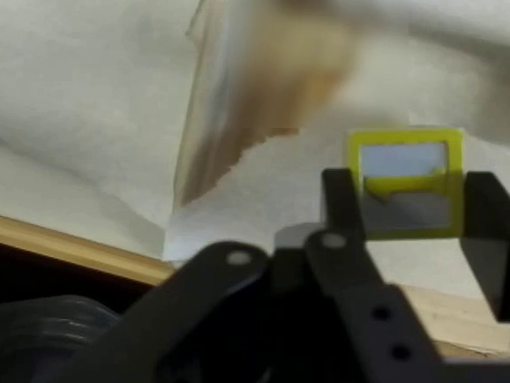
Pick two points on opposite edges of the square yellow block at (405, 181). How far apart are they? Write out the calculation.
Physical span ≈ 2.9 cm
Edges: (404, 129), (408, 239)
Apparent span = √((408 − 404)² + (239 − 129)²) = 110 px
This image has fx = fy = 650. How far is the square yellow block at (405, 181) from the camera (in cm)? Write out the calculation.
Distance from the camera = focal length × physical span ÷ apparent span = 650 × 2.9 ÷ 110 = 17.1 cm
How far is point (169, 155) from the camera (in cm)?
24.4
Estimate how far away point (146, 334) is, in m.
0.098
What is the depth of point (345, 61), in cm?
20.6
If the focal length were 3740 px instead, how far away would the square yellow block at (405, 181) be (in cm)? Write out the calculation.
Distance from the camera = focal length × physical span ÷ apparent span = 3740 × 2.9 ÷ 110 = 98.6 cm
